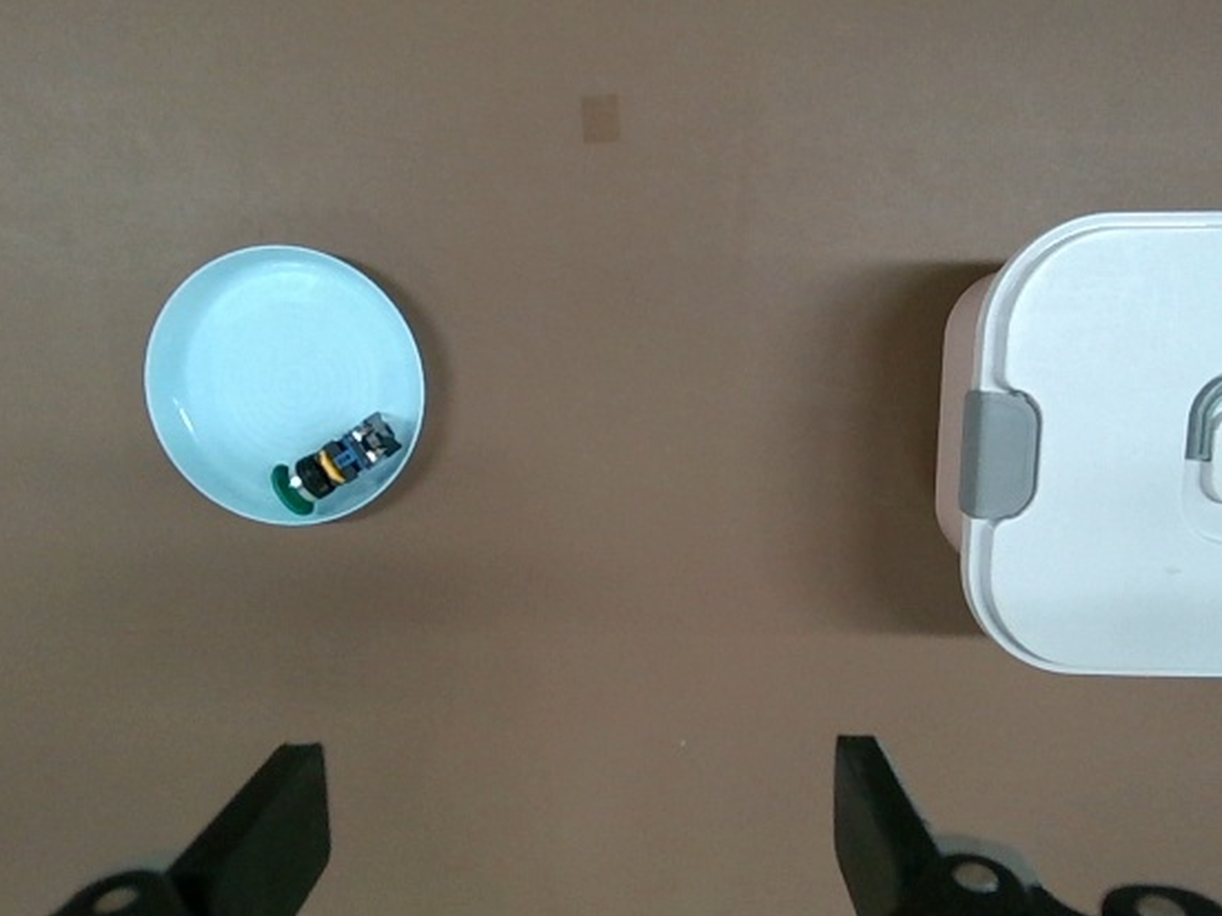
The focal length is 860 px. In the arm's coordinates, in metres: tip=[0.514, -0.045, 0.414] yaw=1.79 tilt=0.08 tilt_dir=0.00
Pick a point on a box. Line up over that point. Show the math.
Box: at (1167, 400)
Going straight down, the gripper lands at: (636, 421)
Gap right in the image ~ 0.272 m
Gap up in the image ~ 0.029 m
Image right, in the arm's axes = (cos(yaw), sin(yaw)) = (cos(1.79), sin(1.79)) = (-0.217, 0.976)
Image up, in the arm's axes = (-sin(yaw), cos(yaw)) = (-0.976, -0.217)
Move = gap right * image right + gap up * image up = 0.272 * (-0.217, 0.976) + 0.029 * (-0.976, -0.217) = (-0.087, 0.259) m
New position = tip + move = (0.514, -0.045) + (-0.087, 0.259) = (0.427, 0.214) m
Distance to move = sqrt((-0.087)**2 + 0.259**2) = 0.273 m
Lined up before the move (within 0.02 m)? 0.273 >= 0.02, so no
